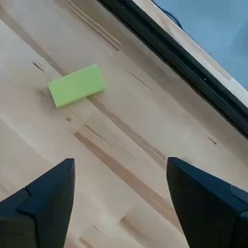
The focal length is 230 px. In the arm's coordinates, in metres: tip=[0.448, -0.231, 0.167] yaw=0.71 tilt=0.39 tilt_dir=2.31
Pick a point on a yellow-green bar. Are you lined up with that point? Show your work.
Yellow-green bar: at (76, 86)
Spot straight below the gripper: (112, 148)
Error right in the image ≈ -0.042 m
Error up in the image ≈ 0.073 m
Image right, in the arm's axes = (cos(yaw), sin(yaw)) = (cos(0.71), sin(0.71)) = (0.758, 0.652)
Image up, in the arm's axes = (-sin(yaw), cos(yaw)) = (-0.652, 0.758)
Move = error right * image right + error up * image up = -0.042 * (0.758, 0.652) + 0.073 * (-0.652, 0.758) = (-0.079, 0.028) m
New position = tip + move = (0.448, -0.231) + (-0.079, 0.028) = (0.369, -0.203) m
Distance to move = sqrt((-0.079)^2 + 0.028^2) = 0.084 m
Lined up (within 0.02 m)? 0.084 >= 0.02, so no
